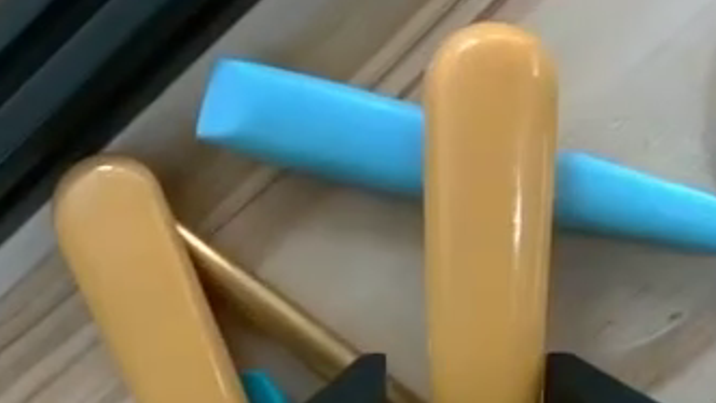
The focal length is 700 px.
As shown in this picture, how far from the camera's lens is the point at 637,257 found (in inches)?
4.34

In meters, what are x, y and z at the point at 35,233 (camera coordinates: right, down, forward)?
(-0.058, 0.006, 0.130)

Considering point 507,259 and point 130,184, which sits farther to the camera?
point 130,184

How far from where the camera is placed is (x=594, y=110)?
0.372 feet

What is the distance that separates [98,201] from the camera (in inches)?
4.53

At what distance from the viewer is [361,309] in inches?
4.67

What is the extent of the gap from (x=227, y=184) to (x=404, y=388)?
0.047 meters

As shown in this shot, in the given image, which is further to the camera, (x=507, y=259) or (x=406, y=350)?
(x=406, y=350)

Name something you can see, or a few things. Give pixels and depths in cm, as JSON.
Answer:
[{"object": "orange-handled utensil", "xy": [484, 261], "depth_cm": 9.4}]

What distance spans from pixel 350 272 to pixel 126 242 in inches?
1.44

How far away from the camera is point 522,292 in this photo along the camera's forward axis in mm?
94

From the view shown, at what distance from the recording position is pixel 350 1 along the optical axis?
4.82 inches

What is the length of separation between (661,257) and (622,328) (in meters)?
0.013

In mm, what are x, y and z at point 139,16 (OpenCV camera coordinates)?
(-33, -28, 112)

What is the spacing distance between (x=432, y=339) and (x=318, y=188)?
0.119 feet

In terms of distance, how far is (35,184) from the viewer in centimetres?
12.6

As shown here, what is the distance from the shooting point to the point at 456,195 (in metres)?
0.094
